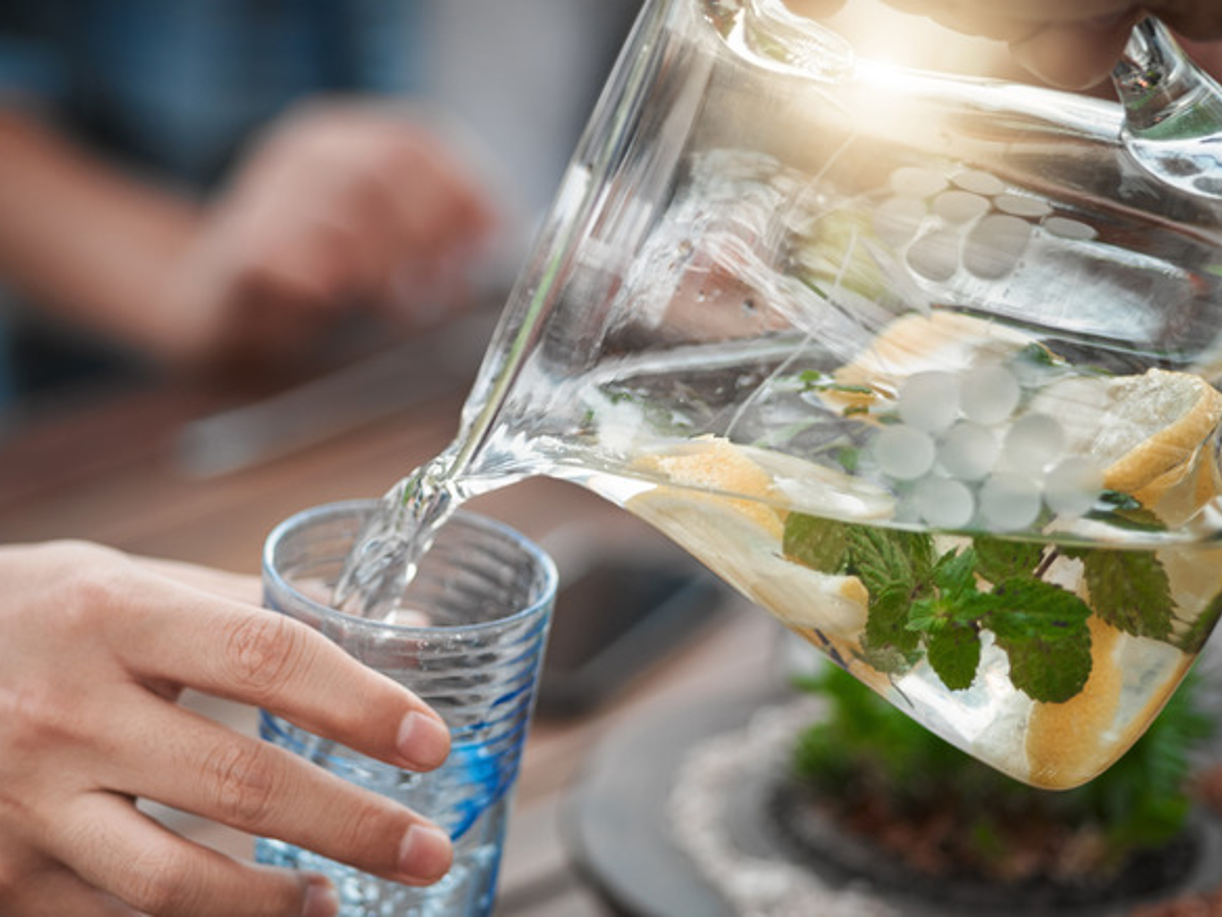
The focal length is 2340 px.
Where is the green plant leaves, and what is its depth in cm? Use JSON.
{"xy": [986, 601], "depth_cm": 50.5}
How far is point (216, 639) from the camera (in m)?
0.511
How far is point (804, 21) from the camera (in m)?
0.531
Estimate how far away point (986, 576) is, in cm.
50.4
